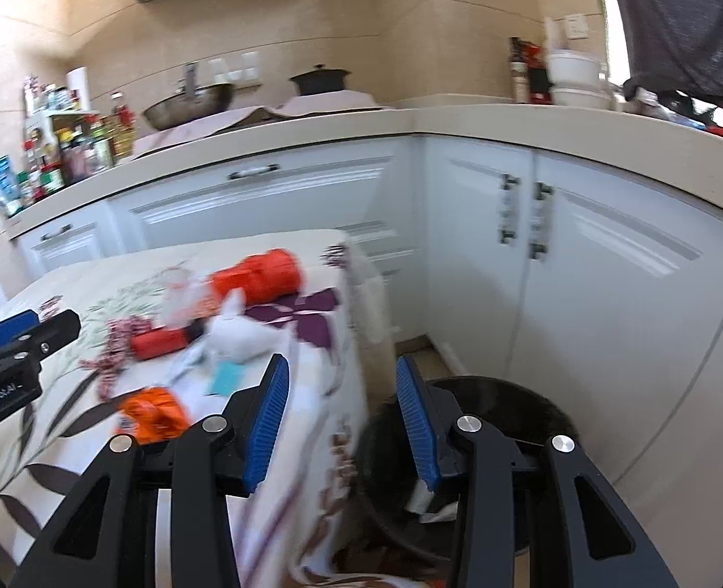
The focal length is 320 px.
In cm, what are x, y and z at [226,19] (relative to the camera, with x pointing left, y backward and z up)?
(50.4, -82.2, 105.8)

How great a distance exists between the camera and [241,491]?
6.2 cm

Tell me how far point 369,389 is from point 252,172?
1.720 feet

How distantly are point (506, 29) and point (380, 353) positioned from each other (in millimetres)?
1011

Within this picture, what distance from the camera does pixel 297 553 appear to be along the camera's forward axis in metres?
0.124

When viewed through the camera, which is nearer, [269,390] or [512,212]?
[269,390]

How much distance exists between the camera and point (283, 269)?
292 millimetres

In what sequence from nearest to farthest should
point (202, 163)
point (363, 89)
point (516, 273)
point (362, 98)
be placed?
point (516, 273) → point (202, 163) → point (362, 98) → point (363, 89)

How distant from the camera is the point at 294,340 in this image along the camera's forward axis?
249mm

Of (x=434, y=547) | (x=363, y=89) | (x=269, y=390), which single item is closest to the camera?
(x=269, y=390)

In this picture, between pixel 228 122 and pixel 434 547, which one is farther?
pixel 228 122

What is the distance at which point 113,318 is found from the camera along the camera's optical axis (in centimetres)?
30.1

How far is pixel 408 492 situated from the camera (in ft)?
1.316

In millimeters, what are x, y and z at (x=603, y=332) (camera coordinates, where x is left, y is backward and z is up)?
(-326, -342, -54)

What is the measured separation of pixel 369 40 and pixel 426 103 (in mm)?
491

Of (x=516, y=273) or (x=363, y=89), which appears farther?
(x=363, y=89)

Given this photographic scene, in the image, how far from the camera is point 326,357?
24.0 centimetres

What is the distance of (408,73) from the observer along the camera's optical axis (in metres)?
0.896

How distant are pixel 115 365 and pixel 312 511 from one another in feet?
0.638

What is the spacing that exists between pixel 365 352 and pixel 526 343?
0.294 meters

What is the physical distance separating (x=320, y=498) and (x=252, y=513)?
0.059m

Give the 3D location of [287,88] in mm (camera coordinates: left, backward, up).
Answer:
(274, -1034, 787)

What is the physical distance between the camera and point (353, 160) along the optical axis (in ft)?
2.363
